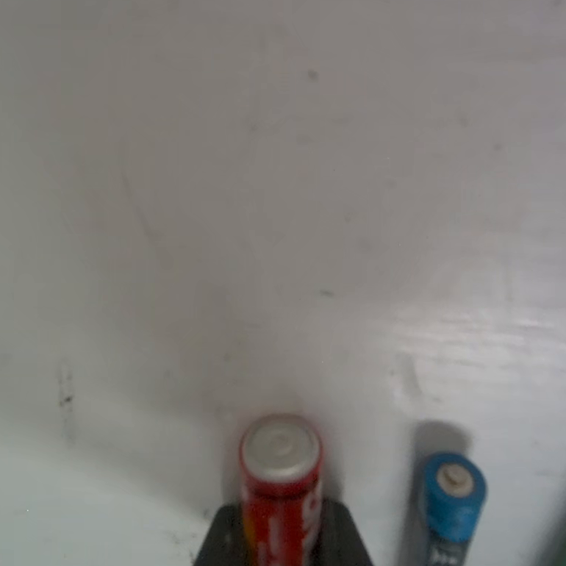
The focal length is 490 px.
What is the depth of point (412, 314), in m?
0.073
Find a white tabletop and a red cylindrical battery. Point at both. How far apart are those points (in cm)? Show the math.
White tabletop: pixel (49, 117), depth ≈ 6.2 cm
Red cylindrical battery: pixel (281, 546), depth ≈ 8.1 cm
Difference across the image ≈ 6.7 cm
Depth difference = 8.1 − 6.2 = 1.9 cm
Distance = √(difference across the image² + depth difference²) = √(6.7² + 1.9²) = 7.0 cm
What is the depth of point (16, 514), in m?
0.100
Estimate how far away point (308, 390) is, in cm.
8.1
